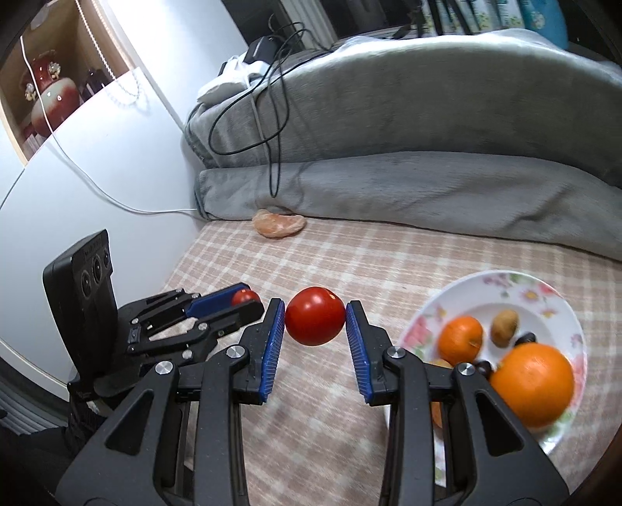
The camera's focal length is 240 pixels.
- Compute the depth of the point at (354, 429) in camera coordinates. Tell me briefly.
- The point at (354, 429) sits 15.7 centimetres from the camera.
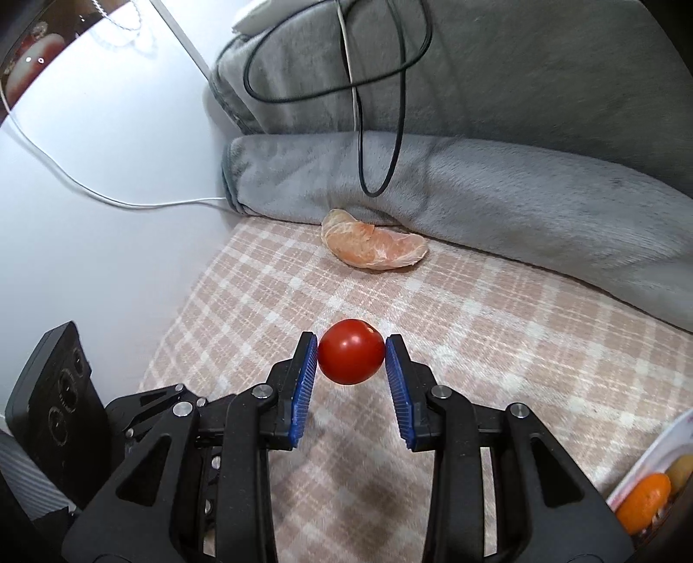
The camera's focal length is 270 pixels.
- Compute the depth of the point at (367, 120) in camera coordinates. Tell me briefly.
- The point at (367, 120) sits 21.6 centimetres from the camera.
